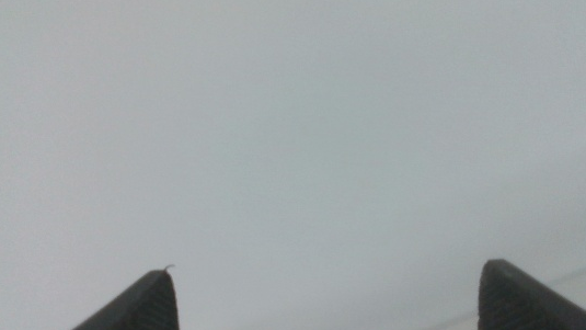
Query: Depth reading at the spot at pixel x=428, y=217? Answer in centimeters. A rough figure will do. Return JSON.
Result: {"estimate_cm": 55}
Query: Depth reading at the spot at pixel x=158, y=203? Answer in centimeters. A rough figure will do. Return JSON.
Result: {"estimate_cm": 49}
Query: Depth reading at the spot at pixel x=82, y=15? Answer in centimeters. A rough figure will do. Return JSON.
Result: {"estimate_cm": 41}
